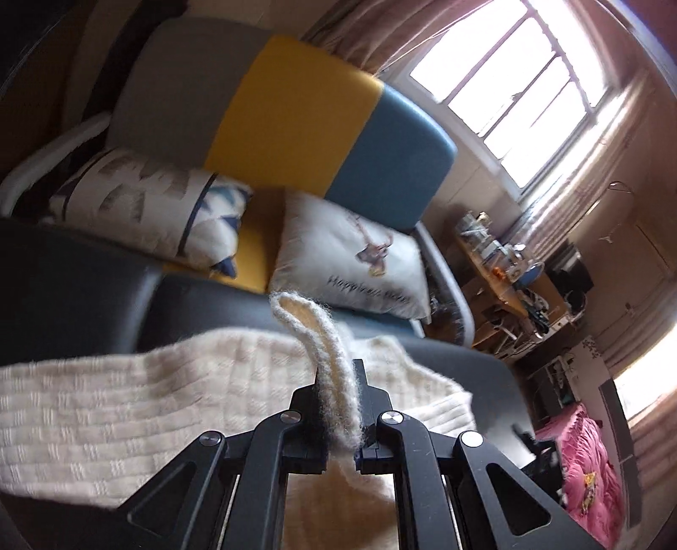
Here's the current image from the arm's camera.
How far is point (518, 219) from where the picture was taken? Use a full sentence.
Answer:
Seen from the camera, point (518, 219) lies at a depth of 1.348 meters.
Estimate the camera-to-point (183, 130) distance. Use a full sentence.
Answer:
Point (183, 130) has a depth from the camera of 0.524 meters.
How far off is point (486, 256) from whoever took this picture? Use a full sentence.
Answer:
Seen from the camera, point (486, 256) lies at a depth of 1.154 meters.
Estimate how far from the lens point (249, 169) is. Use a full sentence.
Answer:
The range from the camera to point (249, 169) is 0.661 meters.
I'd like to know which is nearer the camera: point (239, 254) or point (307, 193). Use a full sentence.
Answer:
Measured from the camera, the closer of point (239, 254) and point (307, 193) is point (239, 254).
